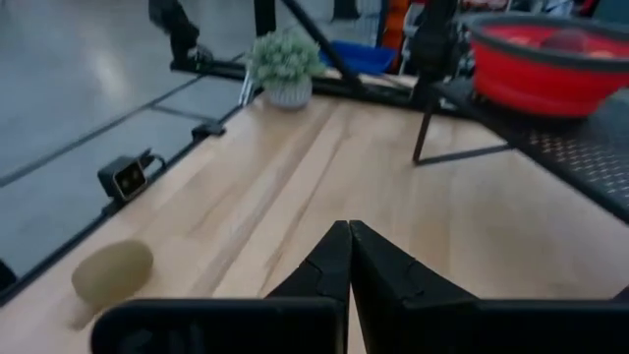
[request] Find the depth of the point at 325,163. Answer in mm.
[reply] 521 millimetres.
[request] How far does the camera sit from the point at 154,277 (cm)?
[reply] The camera is 34.4 centimetres from the point at 154,277.
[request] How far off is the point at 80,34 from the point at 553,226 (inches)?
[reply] My estimate is 188.6 inches.
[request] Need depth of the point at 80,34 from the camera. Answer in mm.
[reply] 3661 millimetres, roughly.
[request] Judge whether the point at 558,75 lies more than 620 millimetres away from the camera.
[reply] No.
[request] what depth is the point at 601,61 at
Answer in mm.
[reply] I'd estimate 286 millimetres.
